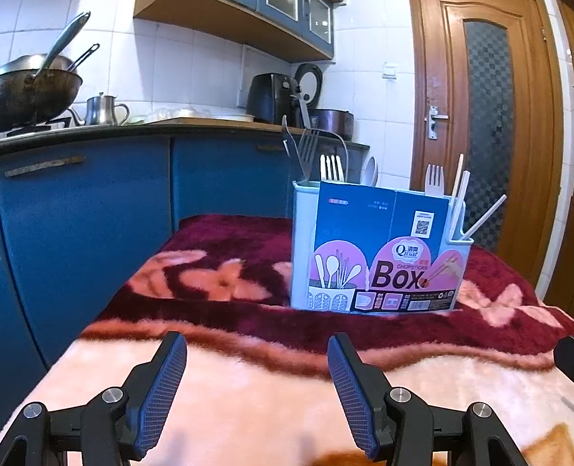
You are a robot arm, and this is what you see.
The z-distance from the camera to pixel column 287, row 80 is 1173 mm.
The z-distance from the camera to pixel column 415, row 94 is 1324 mm.
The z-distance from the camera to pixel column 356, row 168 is 1527 mm.
